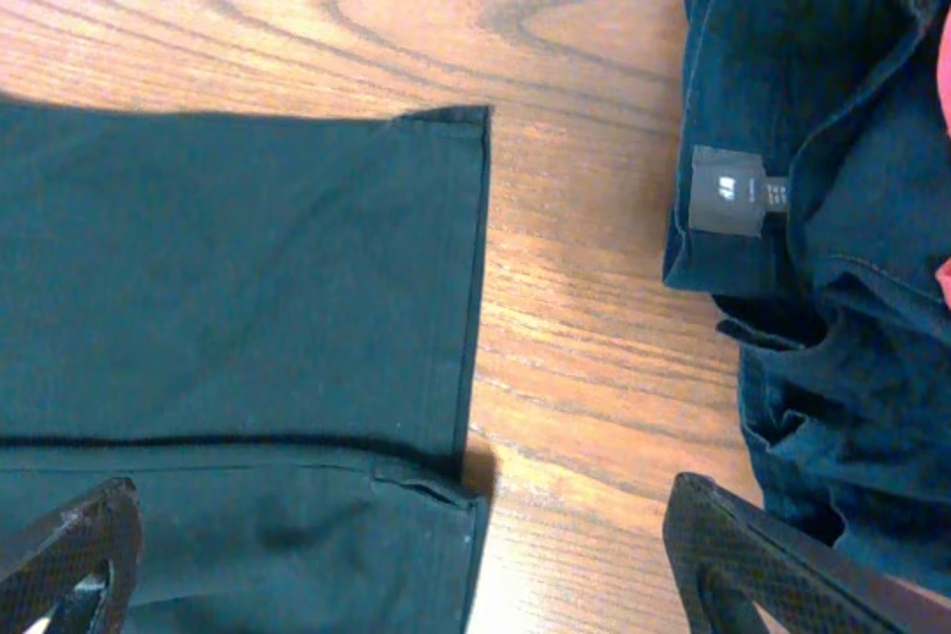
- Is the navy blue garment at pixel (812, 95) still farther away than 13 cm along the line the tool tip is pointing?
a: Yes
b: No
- a
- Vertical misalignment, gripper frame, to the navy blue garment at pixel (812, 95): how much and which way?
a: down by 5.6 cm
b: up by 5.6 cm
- b
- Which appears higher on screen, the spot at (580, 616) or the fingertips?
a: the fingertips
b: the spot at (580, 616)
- a
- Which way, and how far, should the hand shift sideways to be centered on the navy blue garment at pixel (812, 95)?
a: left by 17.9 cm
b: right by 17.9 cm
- b
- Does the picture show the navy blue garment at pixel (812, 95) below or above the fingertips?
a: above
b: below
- a
